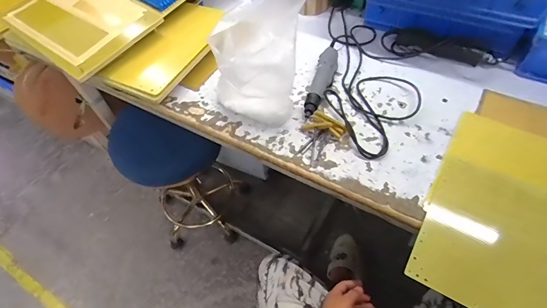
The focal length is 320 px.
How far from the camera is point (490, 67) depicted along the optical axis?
0.682 metres

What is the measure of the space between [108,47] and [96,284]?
969mm

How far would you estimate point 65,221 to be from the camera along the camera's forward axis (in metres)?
1.503

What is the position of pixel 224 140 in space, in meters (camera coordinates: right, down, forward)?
(-0.102, -0.029, 0.674)

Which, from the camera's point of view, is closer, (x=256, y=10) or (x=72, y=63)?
(x=256, y=10)

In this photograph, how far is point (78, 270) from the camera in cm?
131.1

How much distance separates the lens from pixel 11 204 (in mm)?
1494

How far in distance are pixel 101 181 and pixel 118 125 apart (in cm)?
74.5

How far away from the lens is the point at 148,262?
50.50 inches

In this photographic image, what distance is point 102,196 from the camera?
4.867 ft

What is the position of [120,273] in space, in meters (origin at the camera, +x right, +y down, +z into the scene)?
(-0.604, 0.472, 1.273)

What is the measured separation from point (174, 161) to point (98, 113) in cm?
34.1

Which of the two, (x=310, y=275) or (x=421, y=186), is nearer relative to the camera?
(x=421, y=186)

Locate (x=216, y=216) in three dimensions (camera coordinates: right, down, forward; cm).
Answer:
(-22.7, 24.8, 128.2)

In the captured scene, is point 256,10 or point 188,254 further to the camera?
point 188,254

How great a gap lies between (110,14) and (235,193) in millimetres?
753

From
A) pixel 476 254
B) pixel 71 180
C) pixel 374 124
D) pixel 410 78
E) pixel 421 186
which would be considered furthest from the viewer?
pixel 71 180

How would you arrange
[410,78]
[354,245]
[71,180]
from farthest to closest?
[71,180] > [354,245] > [410,78]

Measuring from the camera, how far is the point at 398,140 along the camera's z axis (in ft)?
2.060

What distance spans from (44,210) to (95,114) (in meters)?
0.771

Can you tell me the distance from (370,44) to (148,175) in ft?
2.280

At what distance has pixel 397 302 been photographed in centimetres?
102.4

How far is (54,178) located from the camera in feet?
4.969
